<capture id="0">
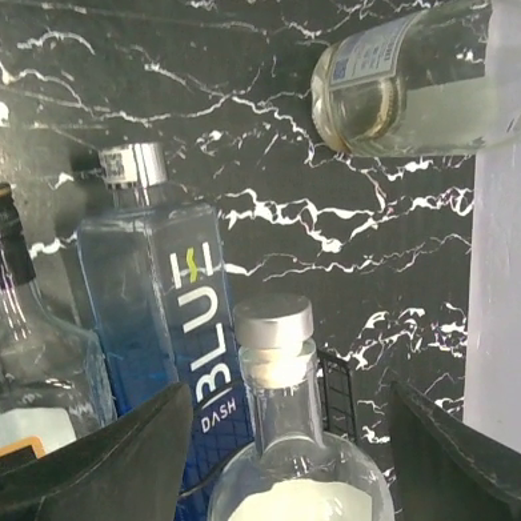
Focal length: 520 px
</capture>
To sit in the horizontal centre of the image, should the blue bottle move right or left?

Right

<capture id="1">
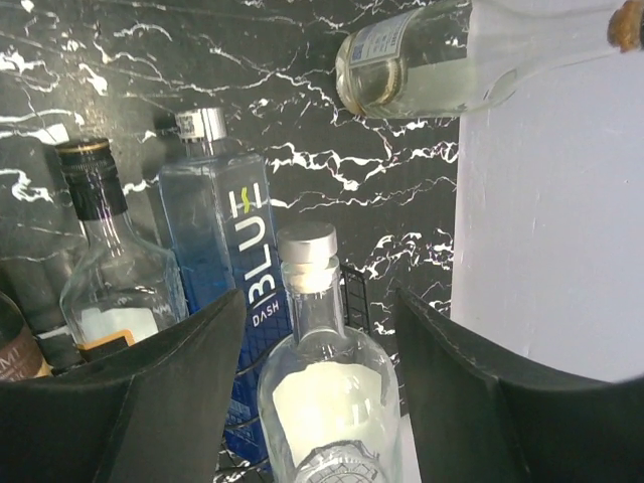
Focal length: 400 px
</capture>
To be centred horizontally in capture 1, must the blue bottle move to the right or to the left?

Right

